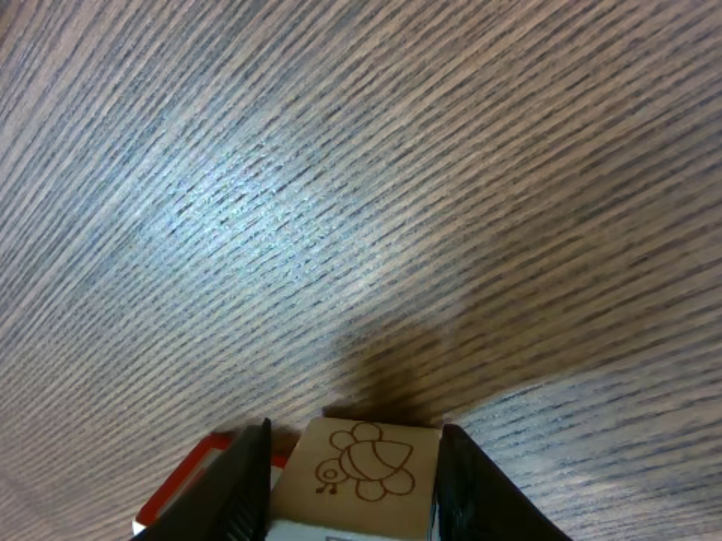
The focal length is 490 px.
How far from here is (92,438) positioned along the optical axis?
150 mm

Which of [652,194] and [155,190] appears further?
[155,190]

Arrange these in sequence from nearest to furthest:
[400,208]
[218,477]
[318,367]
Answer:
1. [218,477]
2. [400,208]
3. [318,367]

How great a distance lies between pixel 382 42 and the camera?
8.1cm

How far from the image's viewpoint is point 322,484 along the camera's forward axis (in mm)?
94

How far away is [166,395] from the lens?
5.18 inches

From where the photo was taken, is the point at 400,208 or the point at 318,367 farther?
the point at 318,367

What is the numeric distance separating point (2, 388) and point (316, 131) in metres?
0.143

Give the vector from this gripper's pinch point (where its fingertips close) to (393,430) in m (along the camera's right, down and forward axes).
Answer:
(0.009, 0.000, 0.011)

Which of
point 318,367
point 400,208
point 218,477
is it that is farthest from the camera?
point 318,367

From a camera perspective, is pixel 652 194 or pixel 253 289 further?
pixel 253 289

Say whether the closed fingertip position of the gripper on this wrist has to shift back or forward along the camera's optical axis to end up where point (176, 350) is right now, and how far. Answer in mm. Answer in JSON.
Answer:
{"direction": "forward", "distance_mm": 29}

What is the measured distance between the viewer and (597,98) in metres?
0.075

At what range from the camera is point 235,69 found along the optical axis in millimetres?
91

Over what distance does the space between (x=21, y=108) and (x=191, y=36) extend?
5.0 cm

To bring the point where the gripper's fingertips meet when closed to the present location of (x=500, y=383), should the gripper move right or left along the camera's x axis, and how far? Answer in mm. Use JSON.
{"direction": "right", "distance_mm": 30}

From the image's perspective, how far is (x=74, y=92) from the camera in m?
0.104

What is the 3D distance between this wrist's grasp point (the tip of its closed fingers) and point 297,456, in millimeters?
13

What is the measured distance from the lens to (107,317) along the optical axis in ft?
0.418

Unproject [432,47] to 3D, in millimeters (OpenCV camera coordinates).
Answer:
(12, -36, 79)

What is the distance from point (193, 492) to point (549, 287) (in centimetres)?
6.7

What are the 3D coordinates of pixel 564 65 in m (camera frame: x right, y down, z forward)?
(0.031, -0.031, 0.075)

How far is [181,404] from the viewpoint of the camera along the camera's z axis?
0.131 meters

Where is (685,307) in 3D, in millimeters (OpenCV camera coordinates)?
(55, 6, 82)

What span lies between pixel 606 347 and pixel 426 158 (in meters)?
0.048

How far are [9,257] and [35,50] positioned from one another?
0.058 m

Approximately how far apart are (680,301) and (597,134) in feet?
0.104
